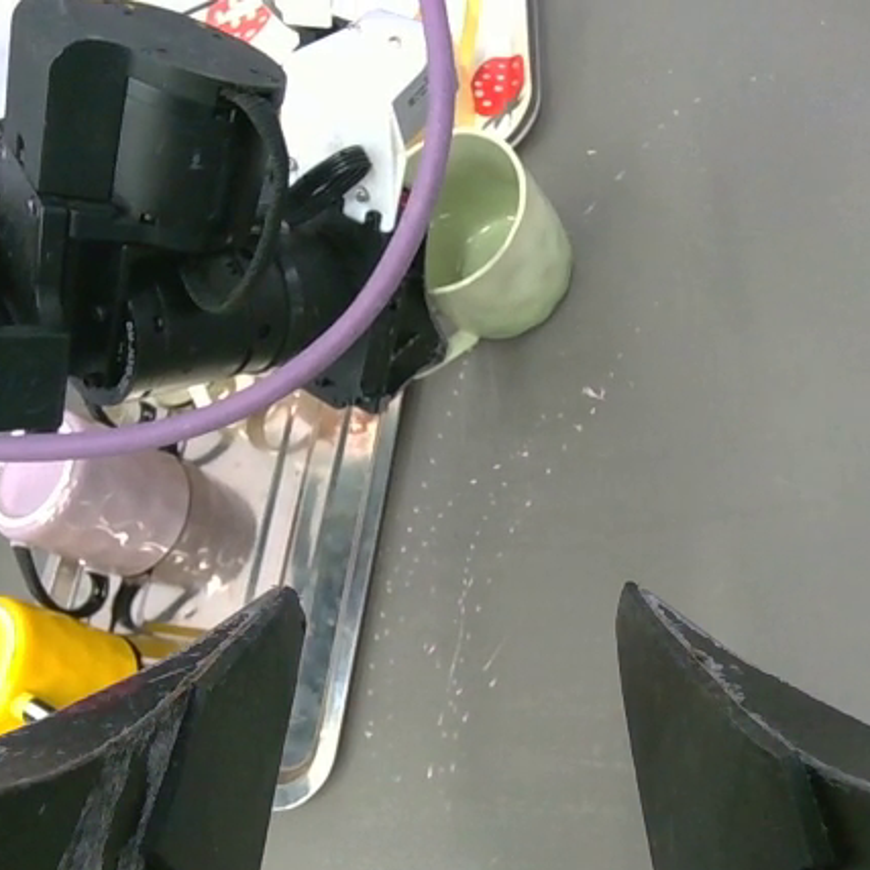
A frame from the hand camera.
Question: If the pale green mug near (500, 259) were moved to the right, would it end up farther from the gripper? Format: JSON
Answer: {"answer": true}

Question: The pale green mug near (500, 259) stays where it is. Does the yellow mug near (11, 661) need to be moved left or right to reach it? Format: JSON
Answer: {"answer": "right"}

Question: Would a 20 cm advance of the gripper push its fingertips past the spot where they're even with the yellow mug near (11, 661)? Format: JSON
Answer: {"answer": true}

